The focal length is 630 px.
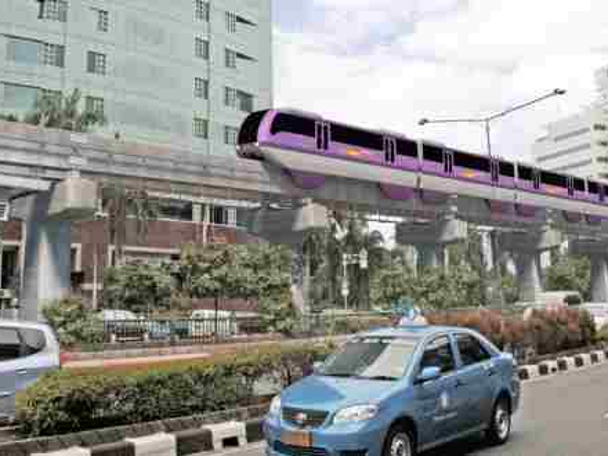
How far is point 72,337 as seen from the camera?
20.0 metres

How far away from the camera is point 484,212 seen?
34.8 meters

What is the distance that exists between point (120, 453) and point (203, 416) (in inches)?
65.4

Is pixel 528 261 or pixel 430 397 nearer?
pixel 430 397

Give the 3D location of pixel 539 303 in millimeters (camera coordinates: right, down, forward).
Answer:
(13861, 4430, 36704)

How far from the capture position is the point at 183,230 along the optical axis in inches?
1881

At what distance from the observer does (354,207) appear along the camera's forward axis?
2962 cm

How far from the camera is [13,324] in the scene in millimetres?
9017

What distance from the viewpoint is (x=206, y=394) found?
9138mm

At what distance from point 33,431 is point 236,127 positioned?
47.8m

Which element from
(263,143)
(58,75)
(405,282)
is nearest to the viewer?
(263,143)

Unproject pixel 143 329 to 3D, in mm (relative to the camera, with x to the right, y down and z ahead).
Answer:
(-5729, 3620, 22584)

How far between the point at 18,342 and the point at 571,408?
28.5 feet

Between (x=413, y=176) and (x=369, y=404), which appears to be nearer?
(x=369, y=404)

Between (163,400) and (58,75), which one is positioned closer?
(163,400)

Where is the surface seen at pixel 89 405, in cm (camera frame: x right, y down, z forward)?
(-266, 220, 788)

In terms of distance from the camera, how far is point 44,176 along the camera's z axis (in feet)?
65.6

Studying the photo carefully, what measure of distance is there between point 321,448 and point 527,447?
3.15 metres

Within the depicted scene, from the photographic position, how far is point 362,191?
1138 inches

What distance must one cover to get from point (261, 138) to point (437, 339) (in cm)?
1649

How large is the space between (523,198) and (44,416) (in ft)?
104

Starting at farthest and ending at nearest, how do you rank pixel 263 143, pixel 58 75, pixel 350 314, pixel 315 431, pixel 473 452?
pixel 58 75 > pixel 350 314 > pixel 263 143 > pixel 473 452 > pixel 315 431

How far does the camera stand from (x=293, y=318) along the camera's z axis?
26.0m
